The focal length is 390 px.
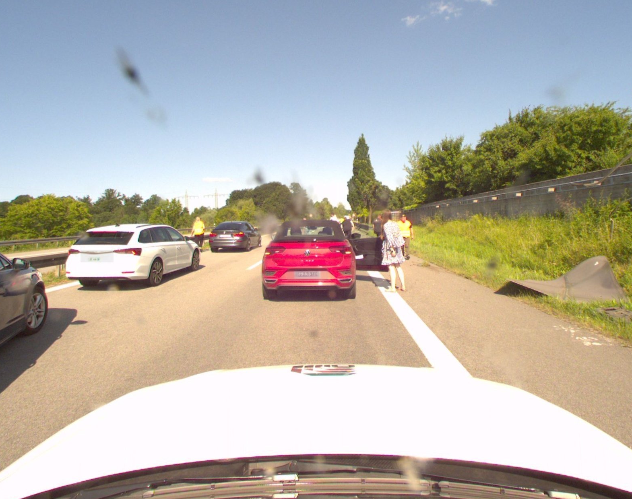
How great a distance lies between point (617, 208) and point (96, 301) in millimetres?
13278

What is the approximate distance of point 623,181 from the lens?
11.2 m

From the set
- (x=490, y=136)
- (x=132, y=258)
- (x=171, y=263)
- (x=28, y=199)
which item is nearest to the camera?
(x=132, y=258)

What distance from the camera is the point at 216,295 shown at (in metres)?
8.13

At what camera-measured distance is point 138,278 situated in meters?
8.68

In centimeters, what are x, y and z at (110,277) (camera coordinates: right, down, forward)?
(-441, 57, 845)

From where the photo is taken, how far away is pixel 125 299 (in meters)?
7.85

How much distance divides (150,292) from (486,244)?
1298 cm

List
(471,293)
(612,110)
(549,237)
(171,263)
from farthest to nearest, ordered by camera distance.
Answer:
1. (612,110)
2. (549,237)
3. (171,263)
4. (471,293)

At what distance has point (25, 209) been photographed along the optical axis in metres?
39.6

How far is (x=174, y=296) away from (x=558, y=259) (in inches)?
398

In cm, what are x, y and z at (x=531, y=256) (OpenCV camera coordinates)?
(638, 17, 1162)

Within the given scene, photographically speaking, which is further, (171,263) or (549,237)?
(549,237)

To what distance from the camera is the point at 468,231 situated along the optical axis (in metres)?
20.2

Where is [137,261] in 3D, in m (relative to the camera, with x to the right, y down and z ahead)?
(-3.88, 0.24, 8.58)

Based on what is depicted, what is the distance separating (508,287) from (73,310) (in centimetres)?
830

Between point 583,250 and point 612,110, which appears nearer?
point 583,250

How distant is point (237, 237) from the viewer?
18.0 meters

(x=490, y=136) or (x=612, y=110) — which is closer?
(x=612, y=110)

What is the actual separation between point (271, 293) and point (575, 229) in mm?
9821

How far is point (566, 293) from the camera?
7733 millimetres

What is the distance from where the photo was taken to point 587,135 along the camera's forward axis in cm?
1495

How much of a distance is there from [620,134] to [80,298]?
18.7m
